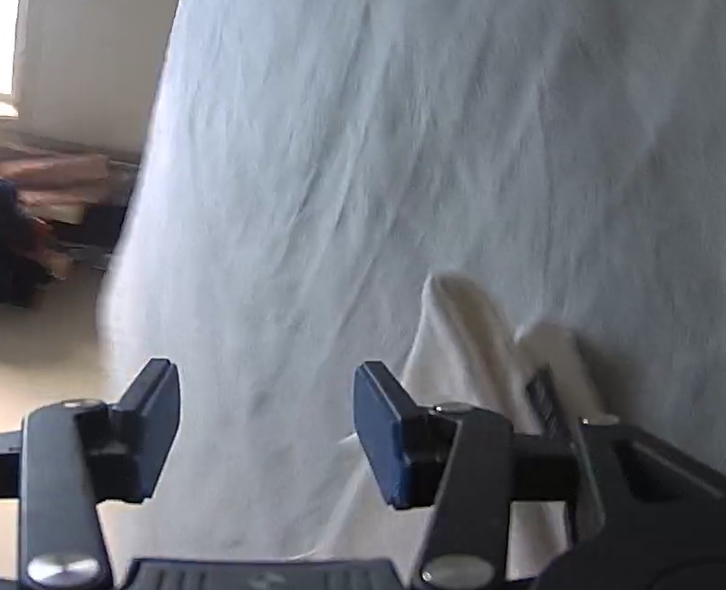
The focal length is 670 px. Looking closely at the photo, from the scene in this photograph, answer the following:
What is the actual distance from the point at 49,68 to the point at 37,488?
8.855ft

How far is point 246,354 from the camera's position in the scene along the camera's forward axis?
1.888 ft

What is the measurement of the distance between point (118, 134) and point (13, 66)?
52.7cm

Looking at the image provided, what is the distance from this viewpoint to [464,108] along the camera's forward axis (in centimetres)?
27.4

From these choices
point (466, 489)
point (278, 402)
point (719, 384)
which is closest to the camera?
point (466, 489)

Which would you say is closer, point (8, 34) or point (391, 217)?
point (391, 217)

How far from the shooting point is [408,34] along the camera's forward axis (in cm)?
32.2

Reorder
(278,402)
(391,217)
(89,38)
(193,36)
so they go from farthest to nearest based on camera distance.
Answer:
1. (89,38)
2. (193,36)
3. (278,402)
4. (391,217)

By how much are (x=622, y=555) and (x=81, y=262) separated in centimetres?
300.2

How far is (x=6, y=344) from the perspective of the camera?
240.3cm

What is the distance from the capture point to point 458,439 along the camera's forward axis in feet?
0.30

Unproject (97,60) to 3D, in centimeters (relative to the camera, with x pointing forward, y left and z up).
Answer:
(235.4, 102.0, 90.4)

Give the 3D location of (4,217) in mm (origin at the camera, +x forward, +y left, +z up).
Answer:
(2282, 1351, 274)

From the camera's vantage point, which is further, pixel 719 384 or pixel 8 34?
pixel 8 34

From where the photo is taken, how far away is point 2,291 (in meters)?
2.43

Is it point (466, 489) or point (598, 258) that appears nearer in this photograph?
point (466, 489)

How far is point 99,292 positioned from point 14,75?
100.3cm

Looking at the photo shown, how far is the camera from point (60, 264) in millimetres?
2513

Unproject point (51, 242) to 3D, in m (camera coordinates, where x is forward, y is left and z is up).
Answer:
(2.479, 1.236, 0.193)

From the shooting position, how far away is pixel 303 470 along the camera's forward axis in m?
0.42

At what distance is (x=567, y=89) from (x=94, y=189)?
8.557 feet

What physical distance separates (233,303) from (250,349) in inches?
3.33

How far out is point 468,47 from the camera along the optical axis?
272 millimetres
